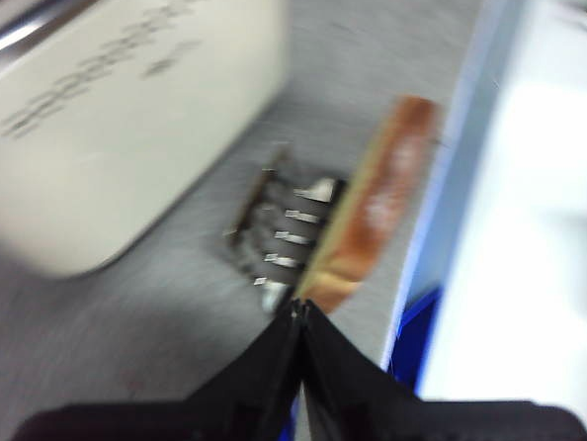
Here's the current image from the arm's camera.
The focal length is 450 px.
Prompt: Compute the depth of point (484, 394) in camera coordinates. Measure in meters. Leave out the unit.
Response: 0.271

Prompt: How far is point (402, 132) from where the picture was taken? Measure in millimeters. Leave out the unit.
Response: 212

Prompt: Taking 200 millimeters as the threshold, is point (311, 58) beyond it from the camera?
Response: Yes.

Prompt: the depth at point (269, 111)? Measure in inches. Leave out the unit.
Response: 15.1

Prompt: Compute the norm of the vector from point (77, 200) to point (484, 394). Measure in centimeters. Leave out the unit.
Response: 26.3

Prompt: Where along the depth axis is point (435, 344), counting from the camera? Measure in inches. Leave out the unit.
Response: 11.3

